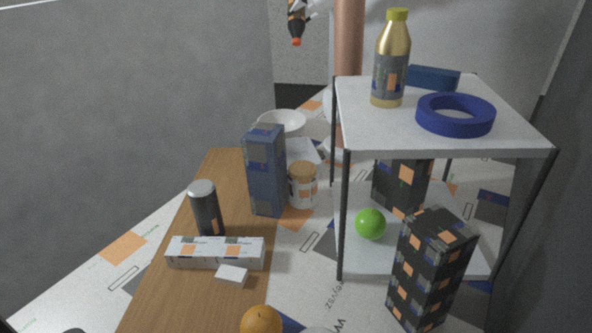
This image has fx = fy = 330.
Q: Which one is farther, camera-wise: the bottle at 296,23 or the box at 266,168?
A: The bottle
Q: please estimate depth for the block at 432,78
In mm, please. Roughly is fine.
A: ~587 mm
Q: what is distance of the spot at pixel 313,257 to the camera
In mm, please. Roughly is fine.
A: ~658 mm
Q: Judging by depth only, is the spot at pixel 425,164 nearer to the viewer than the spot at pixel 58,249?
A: Yes
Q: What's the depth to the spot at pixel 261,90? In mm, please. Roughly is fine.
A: ~1498 mm
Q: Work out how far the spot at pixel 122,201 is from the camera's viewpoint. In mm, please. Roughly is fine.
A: ~1055 mm
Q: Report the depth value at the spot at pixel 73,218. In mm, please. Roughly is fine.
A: ~939 mm
